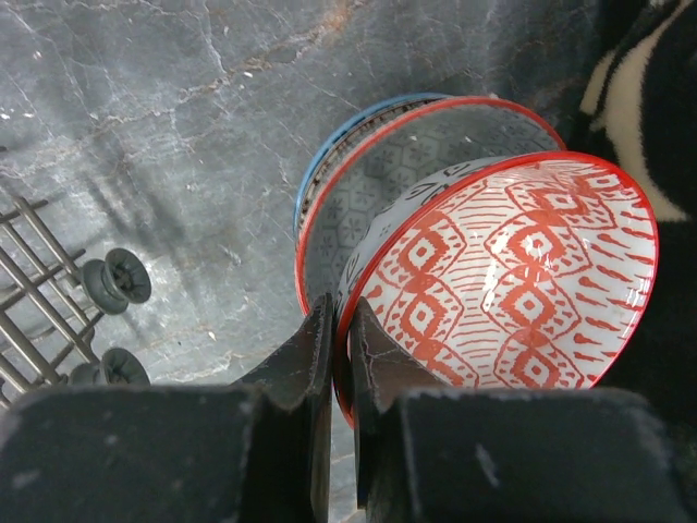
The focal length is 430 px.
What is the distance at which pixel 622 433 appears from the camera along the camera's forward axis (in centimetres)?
3.2

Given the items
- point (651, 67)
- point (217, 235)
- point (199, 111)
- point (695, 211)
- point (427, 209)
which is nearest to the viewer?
point (427, 209)

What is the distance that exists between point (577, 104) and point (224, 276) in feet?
0.746

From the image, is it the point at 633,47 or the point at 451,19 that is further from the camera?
the point at 451,19

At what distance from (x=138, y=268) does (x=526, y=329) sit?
0.608 ft

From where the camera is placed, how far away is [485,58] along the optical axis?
0.227 metres

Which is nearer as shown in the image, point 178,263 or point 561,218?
point 561,218

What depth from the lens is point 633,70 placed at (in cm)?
16.6

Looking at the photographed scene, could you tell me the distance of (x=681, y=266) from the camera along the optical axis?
14.2 cm

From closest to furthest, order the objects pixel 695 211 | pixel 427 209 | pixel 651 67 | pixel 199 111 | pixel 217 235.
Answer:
pixel 427 209 → pixel 695 211 → pixel 651 67 → pixel 199 111 → pixel 217 235

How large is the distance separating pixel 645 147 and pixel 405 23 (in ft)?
0.421

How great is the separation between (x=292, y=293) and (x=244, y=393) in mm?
227

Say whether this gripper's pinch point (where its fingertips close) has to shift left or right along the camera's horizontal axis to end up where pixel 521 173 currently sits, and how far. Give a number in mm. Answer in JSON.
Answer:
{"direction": "right", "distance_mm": 61}

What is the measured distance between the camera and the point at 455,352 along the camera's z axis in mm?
175

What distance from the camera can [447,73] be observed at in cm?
22.7

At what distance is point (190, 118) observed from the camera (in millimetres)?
217

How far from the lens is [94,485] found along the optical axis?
30 millimetres

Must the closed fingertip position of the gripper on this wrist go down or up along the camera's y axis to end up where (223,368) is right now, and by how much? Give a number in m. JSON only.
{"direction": "down", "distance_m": 0.051}

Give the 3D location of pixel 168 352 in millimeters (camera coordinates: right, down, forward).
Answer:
(-111, 55, 262)

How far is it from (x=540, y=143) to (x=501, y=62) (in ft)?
0.332

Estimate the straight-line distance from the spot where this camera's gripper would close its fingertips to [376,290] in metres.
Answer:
0.017

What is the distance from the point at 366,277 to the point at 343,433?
1.58 inches

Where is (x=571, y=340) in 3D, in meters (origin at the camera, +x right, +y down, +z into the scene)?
(0.090, 0.031, 0.171)

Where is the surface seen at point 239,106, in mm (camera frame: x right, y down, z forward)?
(-56, -81, 218)

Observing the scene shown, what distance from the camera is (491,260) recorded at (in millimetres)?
169

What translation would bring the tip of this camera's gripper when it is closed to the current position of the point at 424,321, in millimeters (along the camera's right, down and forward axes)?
(32, 7, 21)

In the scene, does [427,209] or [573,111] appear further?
[573,111]
